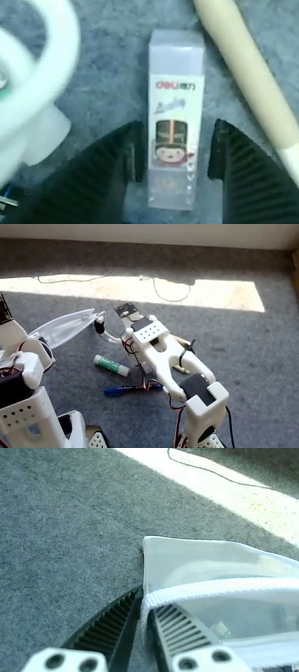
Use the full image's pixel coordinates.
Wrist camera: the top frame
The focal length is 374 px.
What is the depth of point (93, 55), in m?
0.121
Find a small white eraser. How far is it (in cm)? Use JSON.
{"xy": [177, 104], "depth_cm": 10.9}
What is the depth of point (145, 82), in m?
0.125
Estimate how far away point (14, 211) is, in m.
0.085
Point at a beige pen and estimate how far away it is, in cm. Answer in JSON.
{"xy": [244, 63], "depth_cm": 11.2}
